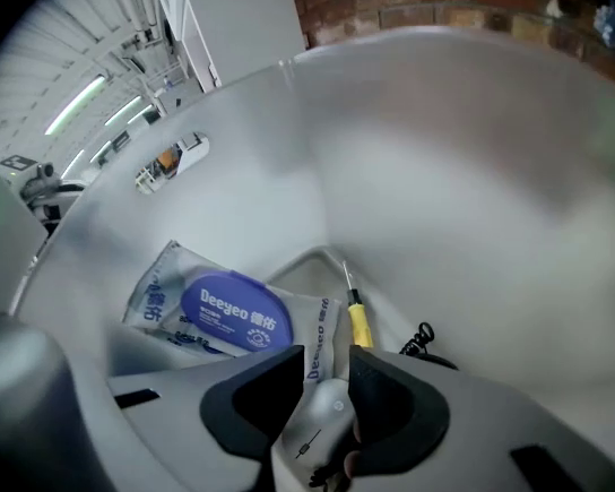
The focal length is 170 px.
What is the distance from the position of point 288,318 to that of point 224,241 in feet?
0.41

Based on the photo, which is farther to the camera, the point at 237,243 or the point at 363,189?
the point at 237,243

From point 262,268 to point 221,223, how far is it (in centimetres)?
9.5

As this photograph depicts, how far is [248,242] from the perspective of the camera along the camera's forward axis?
22.3cm

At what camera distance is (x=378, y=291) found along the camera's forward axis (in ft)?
0.66

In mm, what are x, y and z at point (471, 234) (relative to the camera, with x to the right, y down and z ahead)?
(86, -8, 67)

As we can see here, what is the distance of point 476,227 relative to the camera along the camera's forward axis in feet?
0.21

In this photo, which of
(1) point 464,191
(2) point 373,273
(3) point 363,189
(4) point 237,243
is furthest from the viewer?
(4) point 237,243

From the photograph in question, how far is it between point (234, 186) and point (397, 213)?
0.16 m

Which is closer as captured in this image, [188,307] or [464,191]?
[464,191]

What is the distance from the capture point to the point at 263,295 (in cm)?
13.4

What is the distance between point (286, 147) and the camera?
0.17 meters

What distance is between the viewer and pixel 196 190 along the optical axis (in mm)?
158

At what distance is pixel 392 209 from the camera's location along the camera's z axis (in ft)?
0.39

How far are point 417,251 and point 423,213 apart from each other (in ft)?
0.11

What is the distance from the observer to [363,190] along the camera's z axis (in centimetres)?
13.6

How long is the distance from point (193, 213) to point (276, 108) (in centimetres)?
13.1

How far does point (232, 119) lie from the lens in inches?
5.38

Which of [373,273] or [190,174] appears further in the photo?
[373,273]

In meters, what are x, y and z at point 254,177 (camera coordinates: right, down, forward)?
(-0.058, -0.076, 0.181)

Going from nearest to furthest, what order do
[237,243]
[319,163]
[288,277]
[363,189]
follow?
[363,189]
[319,163]
[237,243]
[288,277]

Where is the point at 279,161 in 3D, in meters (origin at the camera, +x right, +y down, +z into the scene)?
(-0.031, -0.092, 0.178)

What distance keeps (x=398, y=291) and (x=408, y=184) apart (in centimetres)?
11.3
